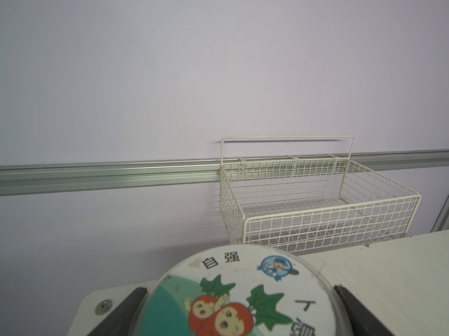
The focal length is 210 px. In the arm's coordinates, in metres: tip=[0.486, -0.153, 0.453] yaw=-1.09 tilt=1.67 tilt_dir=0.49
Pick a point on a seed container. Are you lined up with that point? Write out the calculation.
Seed container: at (238, 306)
Where the gripper would land if it went straight down: (242, 299)
Offset right in the picture ≈ -0.003 m
Offset up in the picture ≈ -0.016 m
Picture right, in the arm's axes = (cos(yaw), sin(yaw)) = (cos(-1.09), sin(-1.09)) = (0.462, -0.887)
Picture up, in the arm's axes = (-sin(yaw), cos(yaw)) = (0.887, 0.462)
Move = offset right × picture right + offset up × picture up = -0.003 × (0.462, -0.887) + (-0.016) × (0.887, 0.462) = (-0.016, -0.005) m
New position = tip + move = (0.486, -0.153) + (-0.016, -0.005) = (0.470, -0.158) m
Distance to move = √((-0.016)² + (-0.005)²) = 0.017 m
Lined up (within 0.02 m)? 0.017 < 0.02, so yes
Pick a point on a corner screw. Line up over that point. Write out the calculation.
Corner screw: at (104, 306)
Where the gripper would land if it went straight down: (242, 299)
Offset right in the picture ≈ -0.110 m
Offset up in the picture ≈ 0.056 m (as if seen from straight overhead; perspective puts the point's pixel below the landing spot)
Picture right, in the arm's axes = (cos(yaw), sin(yaw)) = (cos(-1.09), sin(-1.09)) = (0.462, -0.887)
Picture up, in the arm's axes = (-sin(yaw), cos(yaw)) = (0.887, 0.462)
Move = offset right × picture right + offset up × picture up = -0.110 × (0.462, -0.887) + 0.056 × (0.887, 0.462) = (-0.001, 0.123) m
New position = tip + move = (0.486, -0.153) + (-0.001, 0.123) = (0.485, -0.030) m
Distance to move = √((-0.001)² + 0.123²) = 0.123 m
Lined up to begin with (within 0.02 m)? 0.123 ≥ 0.02, so no
